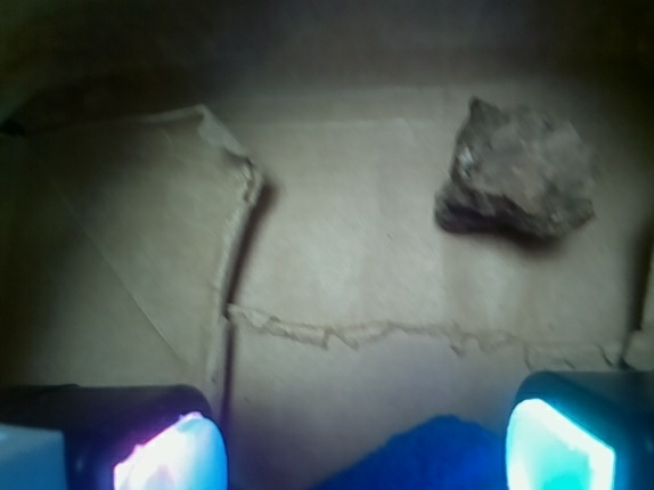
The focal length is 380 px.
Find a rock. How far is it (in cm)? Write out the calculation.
Position in the image: (522, 165)
Edge pixels: (451, 163), (594, 176)
Size in pixels = sqrt((594 - 451)^2 + (176 - 163)^2) = 144 px
Physical size: about 3.0 cm
Distance from the camera = focal length * physical size / size in pixels = 380 * 3.0 / 144 = 7.9 cm
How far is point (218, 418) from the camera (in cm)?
10.0
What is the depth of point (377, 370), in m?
0.098
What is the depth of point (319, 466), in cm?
9.6
